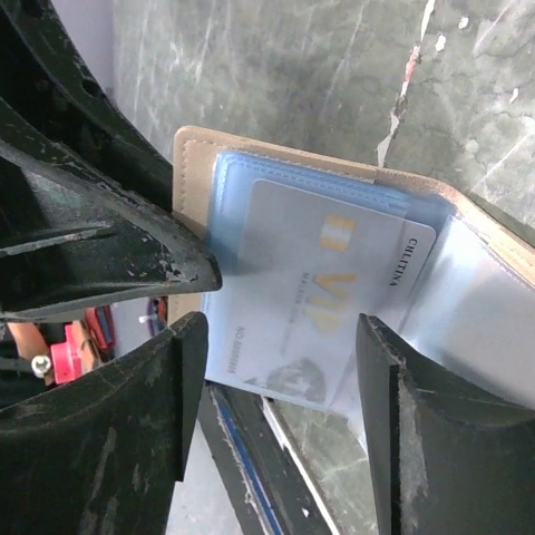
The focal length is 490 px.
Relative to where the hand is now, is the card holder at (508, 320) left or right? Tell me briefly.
Measured against the claw, the card holder at (508, 320) lies right.

